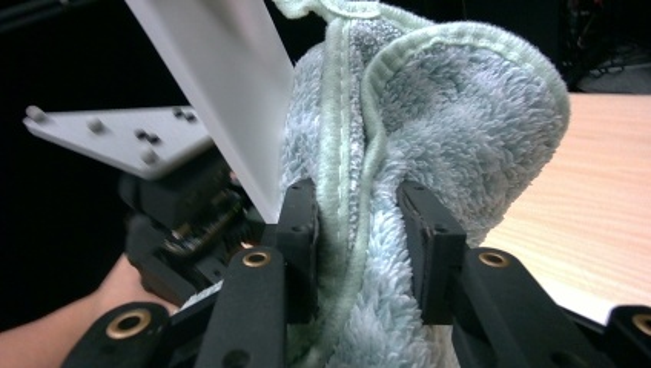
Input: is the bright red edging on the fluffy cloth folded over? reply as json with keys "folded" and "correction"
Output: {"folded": true, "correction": "the edging is pale green, not bright red"}
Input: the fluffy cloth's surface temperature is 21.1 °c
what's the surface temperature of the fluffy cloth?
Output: 21.1 °c
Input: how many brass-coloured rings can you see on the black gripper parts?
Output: there are four brass-coloured rings.
Input: From this vantage point, how far off is the bunched pale-green towel seen at [429, 131]?
Output: 10.7 centimetres
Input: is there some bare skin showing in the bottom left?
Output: yes, part of someone's arm or hand is showing there.
